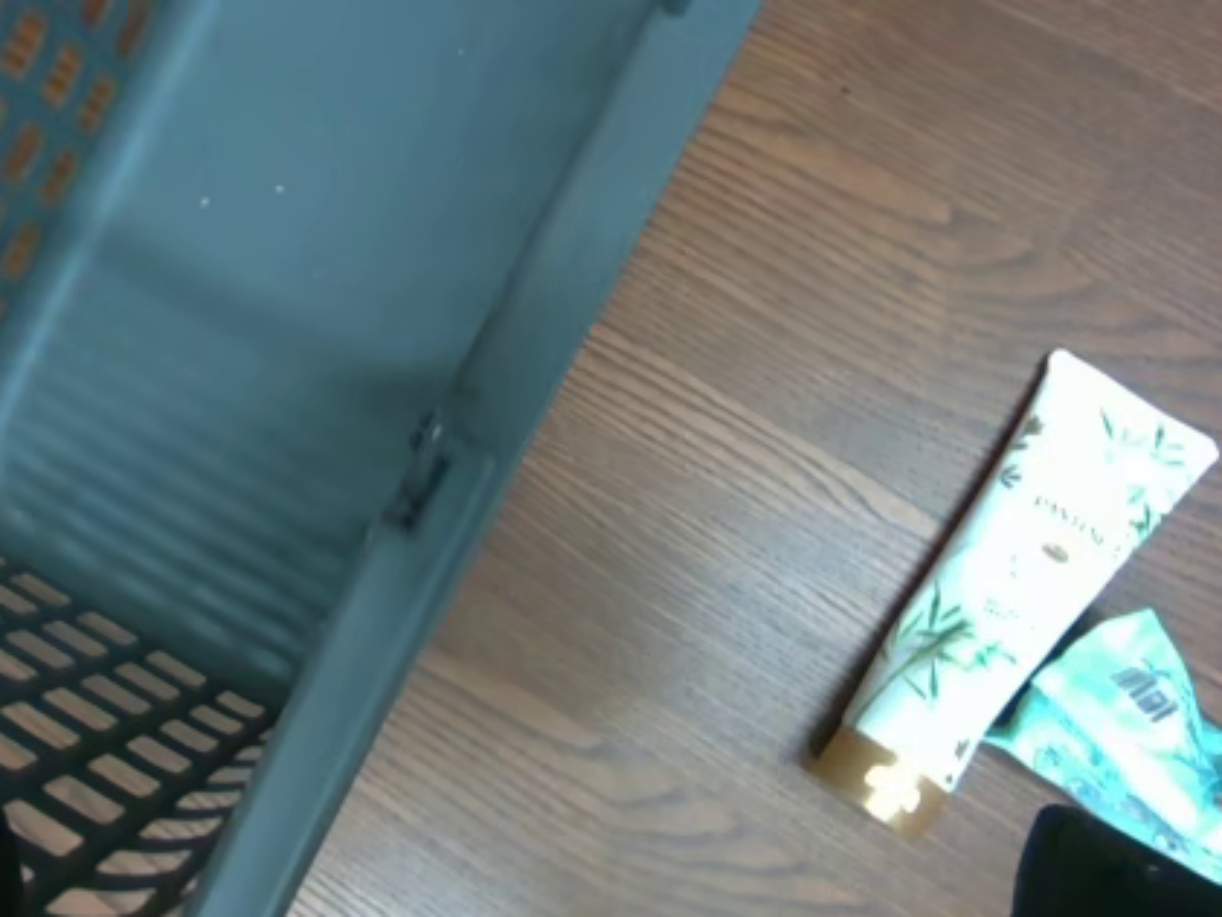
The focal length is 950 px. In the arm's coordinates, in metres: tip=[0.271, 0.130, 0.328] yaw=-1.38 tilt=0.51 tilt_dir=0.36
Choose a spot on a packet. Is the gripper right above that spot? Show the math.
Packet: pixel (1110, 735)
Going straight down, the gripper lands at: (572, 636)
Gap right in the picture ≈ 0.219 m
Gap up in the picture ≈ -0.034 m
Picture right, in the arm's axes = (cos(yaw), sin(yaw)) = (cos(-1.38), sin(-1.38)) = (0.190, -0.982)
Picture up, in the arm's axes = (-sin(yaw), cos(yaw)) = (0.982, 0.190)
Move = gap right × picture right + gap up × picture up = 0.219 × (0.190, -0.982) + (-0.034) × (0.982, 0.190) = (0.008, -0.222) m
Target = tip + move = (0.271, 0.130) + (0.008, -0.222) = (0.279, -0.092) m
Distance to move = √(0.008² + (-0.222)²) = 0.222 m
Lined up (within 0.02 m)? 0.222 ≥ 0.02, so no
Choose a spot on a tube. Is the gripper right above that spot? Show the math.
Tube: pixel (1101, 462)
Going straight down, the gripper lands at: (572, 636)
Gap right in the picture ≈ 0.221 m
Gap up in the picture ≈ 0.078 m
Picture right, in the arm's axes = (cos(yaw), sin(yaw)) = (cos(-1.38), sin(-1.38)) = (0.190, -0.982)
Picture up, in the arm's axes = (-sin(yaw), cos(yaw)) = (0.982, 0.190)
Move = gap right × picture right + gap up × picture up = 0.221 × (0.190, -0.982) + 0.078 × (0.982, 0.190) = (0.119, -0.202) m
Target = tip + move = (0.271, 0.130) + (0.119, -0.202) = (0.390, -0.072) m
Distance to move = √(0.119² + (-0.202)²) = 0.234 m
Lined up (within 0.02 m)? 0.234 ≥ 0.02, so no
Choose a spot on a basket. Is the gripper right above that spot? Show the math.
Basket: pixel (97, 288)
Going straight down, the gripper lands at: (572, 636)
Gap right in the picture ≈ -0.235 m
Gap up in the picture ≈ 0.167 m
Picture right, in the arm's axes = (cos(yaw), sin(yaw)) = (cos(-1.38), sin(-1.38)) = (0.190, -0.982)
Picture up, in the arm's axes = (-sin(yaw), cos(yaw)) = (0.982, 0.190)
Move = gap right × picture right + gap up × picture up = -0.235 × (0.190, -0.982) + 0.167 × (0.982, 0.190) = (0.119, 0.262) m
Target = tip + move = (0.271, 0.130) + (0.119, 0.262) = (0.390, 0.392) m
Distance to move = √(0.119² + 0.262²) = 0.288 m
Lined up (within 0.02 m)? 0.288 ≥ 0.02, so no
